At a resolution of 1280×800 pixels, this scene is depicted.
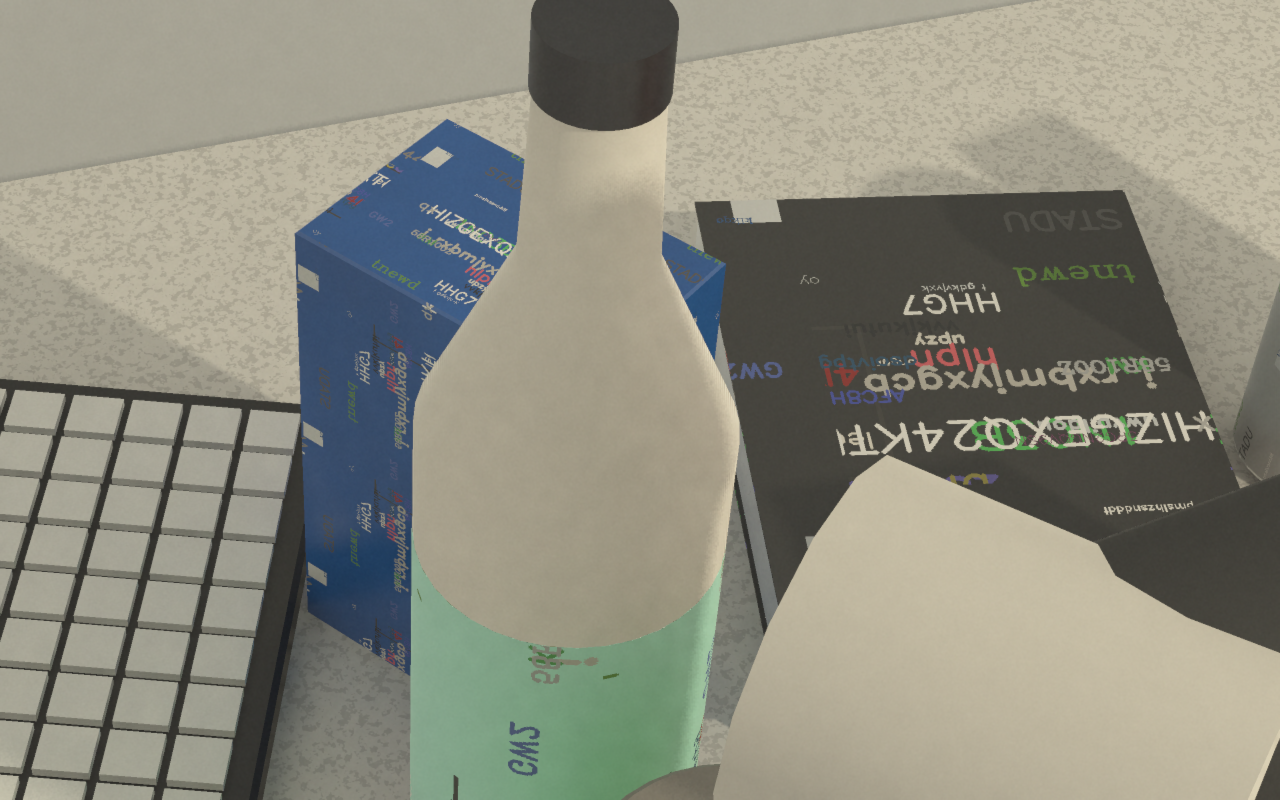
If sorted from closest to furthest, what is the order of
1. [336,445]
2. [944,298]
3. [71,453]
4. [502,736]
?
[502,736]
[336,445]
[71,453]
[944,298]

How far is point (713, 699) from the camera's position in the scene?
0.788 m

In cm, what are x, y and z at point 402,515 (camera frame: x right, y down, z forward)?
(-6.7, 3.3, 73.9)

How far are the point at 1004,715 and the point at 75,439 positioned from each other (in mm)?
554

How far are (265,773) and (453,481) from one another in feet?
0.652

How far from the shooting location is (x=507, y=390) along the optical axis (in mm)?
571

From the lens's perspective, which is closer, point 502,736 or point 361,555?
point 502,736

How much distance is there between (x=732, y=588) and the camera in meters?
0.821

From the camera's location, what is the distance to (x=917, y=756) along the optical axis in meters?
0.321

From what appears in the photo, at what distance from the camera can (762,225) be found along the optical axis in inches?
35.66

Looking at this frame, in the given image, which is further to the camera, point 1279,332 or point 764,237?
point 764,237

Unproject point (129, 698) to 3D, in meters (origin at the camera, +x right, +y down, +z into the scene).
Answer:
(-0.147, 0.086, 0.752)

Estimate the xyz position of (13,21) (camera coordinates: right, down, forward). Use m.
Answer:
(-0.253, -0.153, 1.053)

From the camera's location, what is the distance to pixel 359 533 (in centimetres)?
75.8

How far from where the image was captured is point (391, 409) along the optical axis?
2.339ft

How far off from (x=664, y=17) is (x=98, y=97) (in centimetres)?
61.4

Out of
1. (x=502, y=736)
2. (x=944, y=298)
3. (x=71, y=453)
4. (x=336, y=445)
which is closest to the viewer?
(x=502, y=736)

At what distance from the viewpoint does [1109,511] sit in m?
0.818

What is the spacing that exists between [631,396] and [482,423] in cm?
3.4

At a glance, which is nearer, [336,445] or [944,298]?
[336,445]

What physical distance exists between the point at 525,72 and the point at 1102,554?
85.3cm

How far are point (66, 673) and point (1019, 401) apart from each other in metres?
0.315

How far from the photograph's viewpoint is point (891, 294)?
2.901ft
